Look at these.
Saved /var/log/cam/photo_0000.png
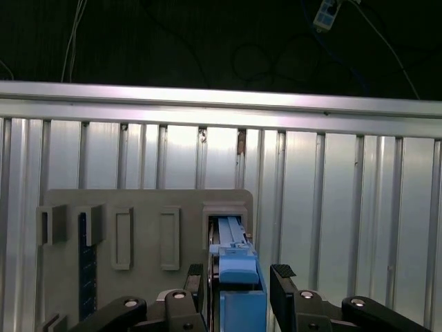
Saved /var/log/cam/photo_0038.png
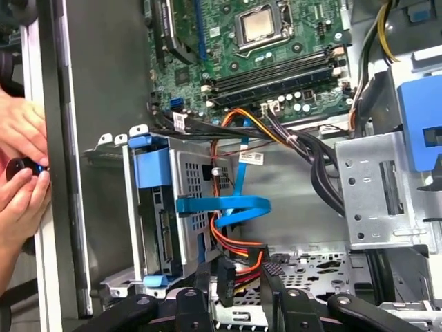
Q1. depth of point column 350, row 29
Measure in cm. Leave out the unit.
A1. 29.9

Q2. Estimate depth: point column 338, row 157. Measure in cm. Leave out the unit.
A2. 15.6

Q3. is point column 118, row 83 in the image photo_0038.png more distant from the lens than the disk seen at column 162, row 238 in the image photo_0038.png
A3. yep

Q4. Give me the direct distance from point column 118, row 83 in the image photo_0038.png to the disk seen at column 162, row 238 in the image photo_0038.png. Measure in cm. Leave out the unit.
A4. 19.4

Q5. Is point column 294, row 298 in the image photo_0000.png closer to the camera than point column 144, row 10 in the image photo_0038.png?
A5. yep

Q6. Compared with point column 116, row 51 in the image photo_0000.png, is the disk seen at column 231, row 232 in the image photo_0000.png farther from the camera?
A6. nope

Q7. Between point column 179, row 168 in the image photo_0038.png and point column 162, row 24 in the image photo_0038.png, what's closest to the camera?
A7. point column 179, row 168 in the image photo_0038.png

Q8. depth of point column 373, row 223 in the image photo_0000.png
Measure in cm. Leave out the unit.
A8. 27.7

